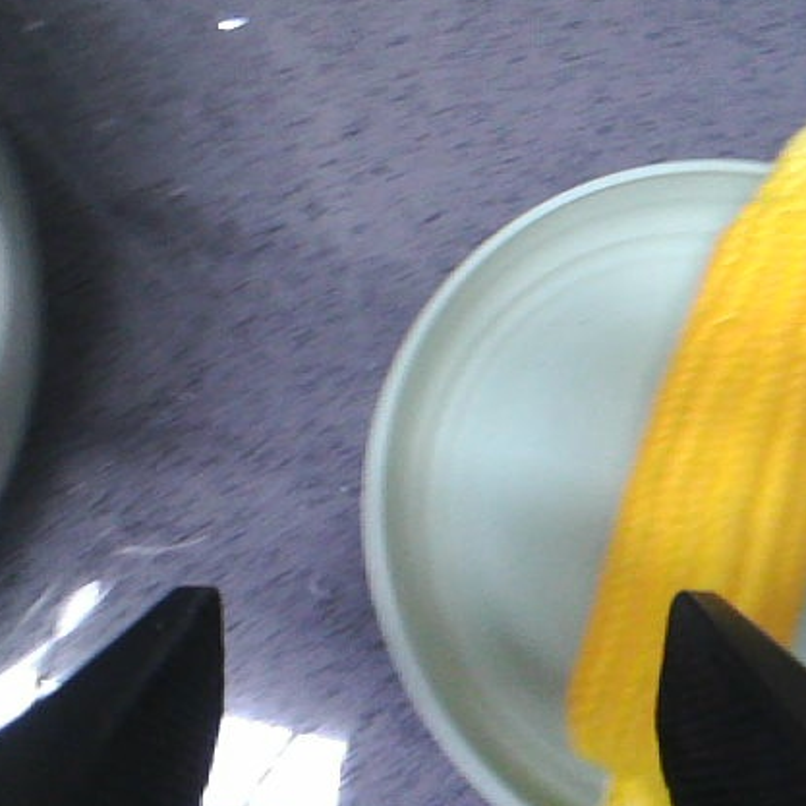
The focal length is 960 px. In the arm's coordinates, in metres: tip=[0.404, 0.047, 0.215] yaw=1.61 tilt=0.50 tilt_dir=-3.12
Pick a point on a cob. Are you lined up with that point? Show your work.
Cob: pixel (741, 451)
Where the gripper would land: (434, 599)
Error right in the image ~ 0.073 m
Error up in the image ~ 0.037 m
Image right, in the arm's axes = (cos(yaw), sin(yaw)) = (cos(1.61), sin(1.61)) = (-0.039, 0.999)
Image up, in the arm's axes = (-sin(yaw), cos(yaw)) = (-0.999, -0.039)
Move = error right * image right + error up * image up = 0.073 * (-0.039, 0.999) + 0.037 * (-0.999, -0.039) = (-0.040, 0.071) m
New position = tip + move = (0.404, 0.047) + (-0.040, 0.071) = (0.364, 0.118) m
Length of the move = sqrt((-0.040)**2 + 0.071**2) = 0.081 m
Lined up (within 0.02 m)? 0.081 >= 0.02, so no
